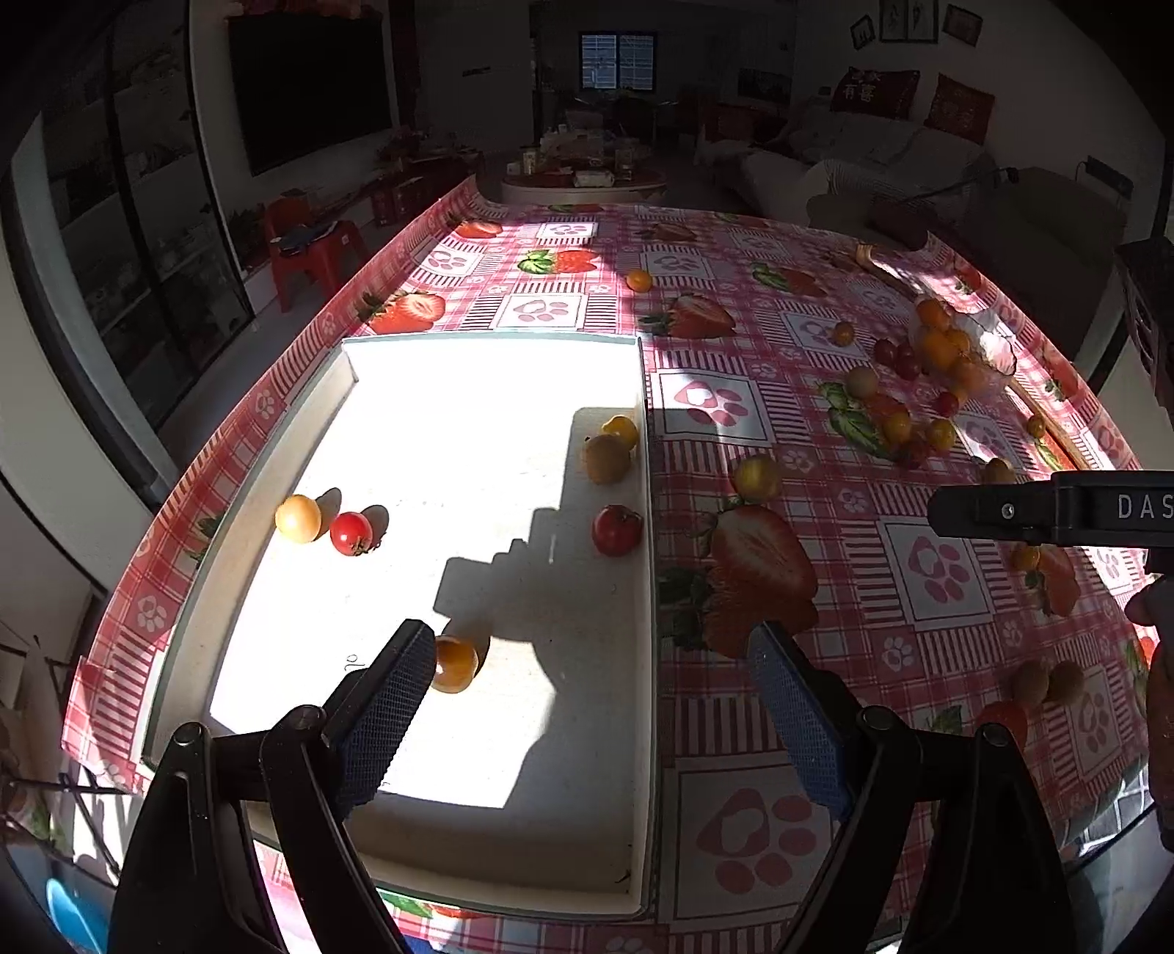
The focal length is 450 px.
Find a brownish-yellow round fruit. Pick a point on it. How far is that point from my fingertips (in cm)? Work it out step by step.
Where the fingertips would meet: pixel (590, 619), depth ≈ 13.1 cm
Brownish-yellow round fruit: pixel (605, 455), depth ≈ 22.2 cm
Ahead = object depth − fingertip depth = 22.2 − 13.1 = 9.1 cm
Right of the fingertips ≈ 0.7 cm
Down from the fingertips ≈ -5.7 cm
Distance = √(ahead² + right² + down²) = √(9.1² + 0.7² + (-5.7)²) = 10.8 cm
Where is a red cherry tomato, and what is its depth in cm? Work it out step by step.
Location: (617, 528)
Edge pixels: (617, 505), (617, 555)
Apparent size = 555 − 505 = 50 px
Real size ≈ 2.2 cm
Depth = focal length × real size / apparent size = 450 × 2.2 / 50 = 19.8 cm
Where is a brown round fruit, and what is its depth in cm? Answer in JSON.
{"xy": [862, 382], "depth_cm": 27.7}
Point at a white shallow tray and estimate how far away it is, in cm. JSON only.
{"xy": [515, 796], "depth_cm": 13.8}
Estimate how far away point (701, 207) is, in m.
2.165
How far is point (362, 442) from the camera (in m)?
0.251
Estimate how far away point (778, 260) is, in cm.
46.8
